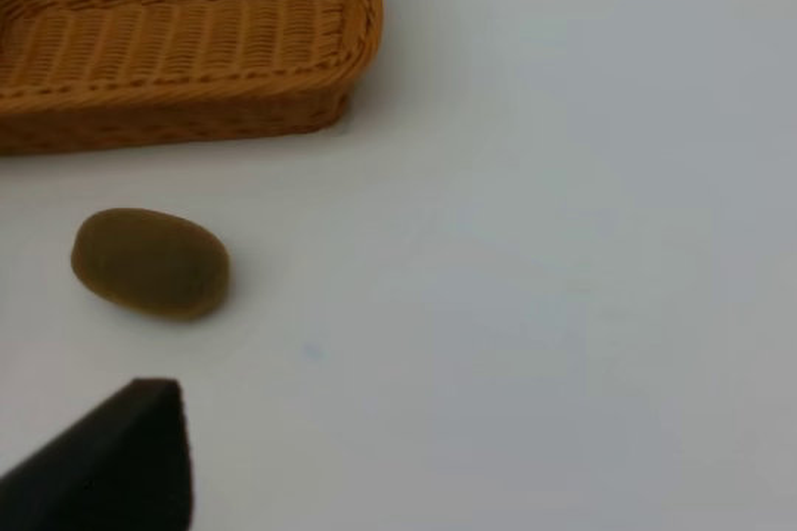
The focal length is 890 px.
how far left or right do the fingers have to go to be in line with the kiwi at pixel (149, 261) left 15.7 cm
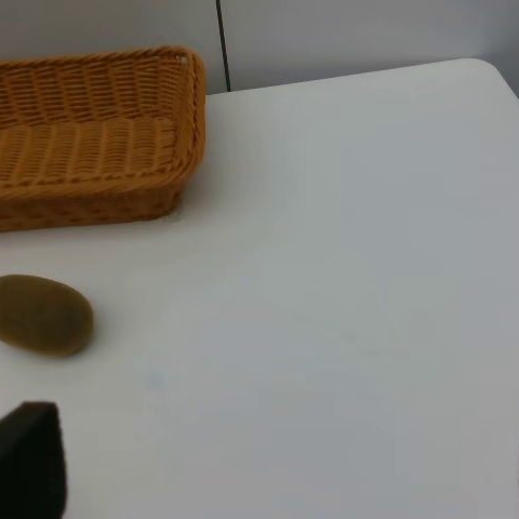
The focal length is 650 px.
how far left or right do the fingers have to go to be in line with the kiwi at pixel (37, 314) left 15.6 cm
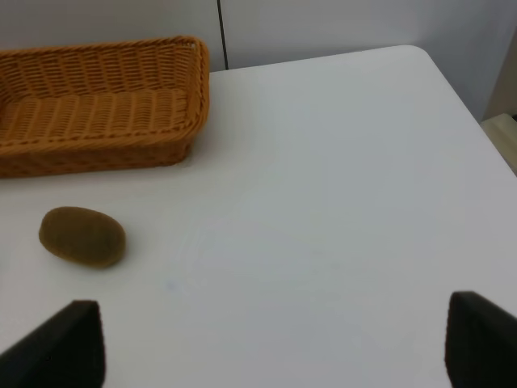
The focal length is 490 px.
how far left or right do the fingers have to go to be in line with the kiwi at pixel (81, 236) left 15.7 cm
